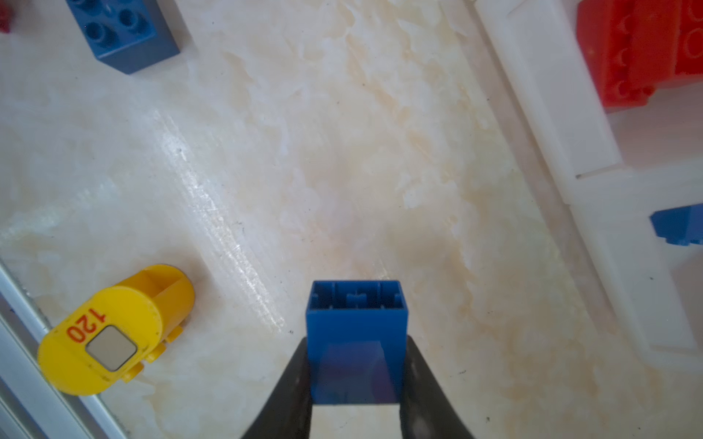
Input: From where this photo was taken, how far away is the held blue brick located at (355, 315)?
Output: Roughly 7.4 cm.
Input: What's the depth of the loose blue brick located at (125, 34) in this frame?
Output: The depth is 12.1 cm.
Input: If I drew a straight line from point (369, 363) to the held blue brick located at (355, 315), how long would it be?
Output: Somewhere around 1.6 cm.
Input: I'd like to know the distance between point (558, 26) and the loose blue brick located at (125, 34).
Output: That's roughly 20.8 cm.
Input: Estimate the camera's range to the red bricks located at (639, 49).
Output: Its depth is about 13.4 cm.
Input: Quick one: depth of point (642, 399)?
Output: The depth is 20.4 cm.
